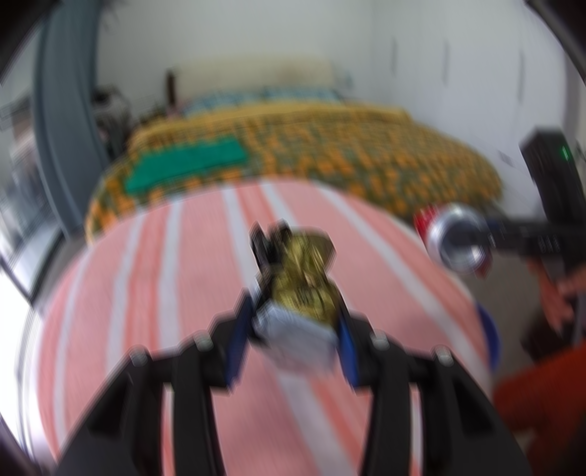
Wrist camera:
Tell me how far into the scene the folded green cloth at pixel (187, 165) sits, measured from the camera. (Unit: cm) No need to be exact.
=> 54 centimeters
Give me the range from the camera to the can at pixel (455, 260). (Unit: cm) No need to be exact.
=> 16 centimeters
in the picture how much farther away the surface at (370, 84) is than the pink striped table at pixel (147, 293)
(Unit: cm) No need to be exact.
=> 194 centimeters
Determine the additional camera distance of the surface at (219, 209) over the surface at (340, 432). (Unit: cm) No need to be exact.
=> 25 centimeters
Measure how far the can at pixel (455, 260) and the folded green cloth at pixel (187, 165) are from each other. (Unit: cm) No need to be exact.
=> 61 centimeters
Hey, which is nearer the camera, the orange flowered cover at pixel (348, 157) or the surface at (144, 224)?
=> The surface at (144, 224)
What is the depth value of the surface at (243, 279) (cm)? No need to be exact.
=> 27 centimeters
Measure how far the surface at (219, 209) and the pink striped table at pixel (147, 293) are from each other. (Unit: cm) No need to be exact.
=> 20 centimeters
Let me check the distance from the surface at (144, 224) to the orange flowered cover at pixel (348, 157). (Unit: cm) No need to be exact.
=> 54 centimeters
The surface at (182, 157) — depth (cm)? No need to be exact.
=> 58 centimeters
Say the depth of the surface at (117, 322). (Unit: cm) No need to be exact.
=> 20 centimeters
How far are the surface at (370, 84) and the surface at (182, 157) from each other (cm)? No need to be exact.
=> 274 centimeters
